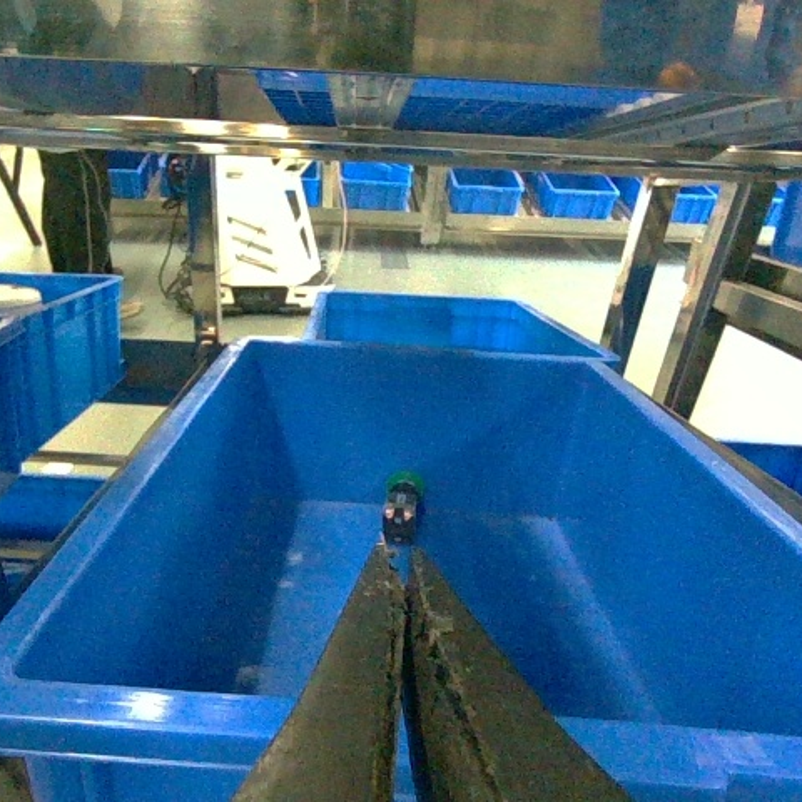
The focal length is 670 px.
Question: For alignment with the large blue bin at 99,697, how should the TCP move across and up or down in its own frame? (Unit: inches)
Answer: 3.3 inches to the left, then 4.5 inches down

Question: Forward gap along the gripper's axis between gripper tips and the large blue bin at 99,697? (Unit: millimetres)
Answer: Around 60 millimetres

